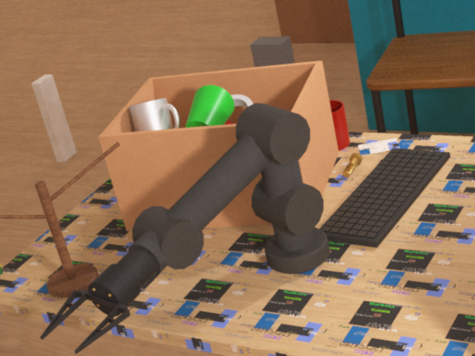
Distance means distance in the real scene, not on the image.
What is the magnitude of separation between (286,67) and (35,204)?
2.060 metres

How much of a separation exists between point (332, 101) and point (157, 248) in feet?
2.271

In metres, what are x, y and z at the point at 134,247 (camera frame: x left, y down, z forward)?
(0.176, 0.119, 1.657)

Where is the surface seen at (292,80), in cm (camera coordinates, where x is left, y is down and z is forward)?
(-11.7, -20.9, 207.0)

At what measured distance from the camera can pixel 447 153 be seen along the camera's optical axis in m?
2.000

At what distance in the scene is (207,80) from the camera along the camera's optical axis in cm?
212.5

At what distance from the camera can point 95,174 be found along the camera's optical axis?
400.7cm

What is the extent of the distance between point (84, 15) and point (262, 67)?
4383 mm

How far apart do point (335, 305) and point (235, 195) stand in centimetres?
25.5

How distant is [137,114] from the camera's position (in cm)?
199.1

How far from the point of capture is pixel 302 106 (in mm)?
1871

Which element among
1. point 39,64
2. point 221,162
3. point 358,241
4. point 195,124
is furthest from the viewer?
point 39,64

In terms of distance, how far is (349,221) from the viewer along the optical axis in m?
1.831

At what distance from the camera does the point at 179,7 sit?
19.628ft

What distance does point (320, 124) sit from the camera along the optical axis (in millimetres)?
2002

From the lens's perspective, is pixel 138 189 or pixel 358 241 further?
pixel 138 189

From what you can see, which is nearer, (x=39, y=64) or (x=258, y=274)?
(x=258, y=274)
